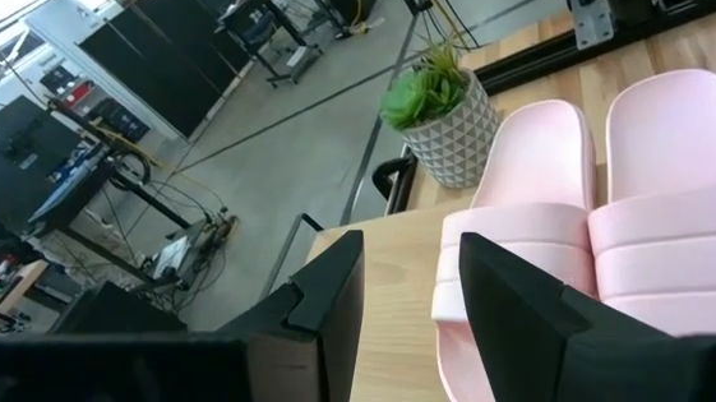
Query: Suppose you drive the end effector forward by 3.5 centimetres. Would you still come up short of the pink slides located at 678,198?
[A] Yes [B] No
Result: [A] Yes
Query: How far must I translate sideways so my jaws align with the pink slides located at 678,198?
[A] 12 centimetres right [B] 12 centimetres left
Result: [A] 12 centimetres right
